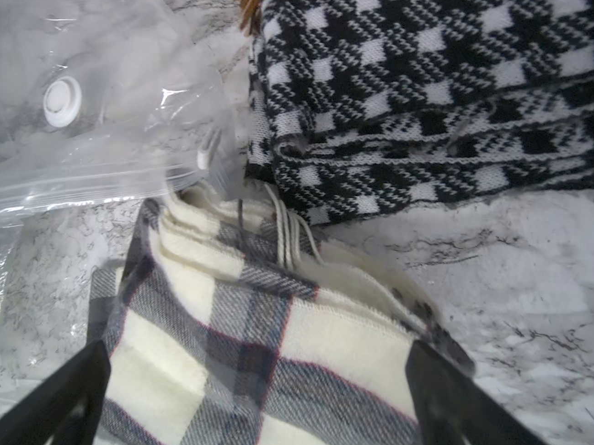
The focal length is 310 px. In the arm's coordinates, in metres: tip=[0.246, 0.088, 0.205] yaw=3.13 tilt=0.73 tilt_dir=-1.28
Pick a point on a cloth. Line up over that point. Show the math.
Cloth: at (454, 86)
Going straight down, the gripper lands at: (306, 317)
Offset right in the picture: about 0.105 m
Offset up in the picture: about 0.145 m
Picture right, in the arm's axes = (cos(yaw), sin(yaw)) = (cos(3.13), sin(3.13)) = (-1.000, 0.012)
Picture up, in the arm's axes = (-sin(yaw), cos(yaw)) = (-0.012, -1.000)
Move = offset right * picture right + offset up * picture up = 0.105 * (-1.000, 0.012) + 0.145 * (-0.012, -1.000) = (-0.107, -0.144) m
Goal = tip + move = (0.246, 0.088) + (-0.107, -0.144) = (0.139, -0.056) m
Length of the move = sqrt((-0.107)^2 + (-0.144)^2) = 0.179 m
Lined up to begin with (within 0.02 m)? 0.179 >= 0.02, so no
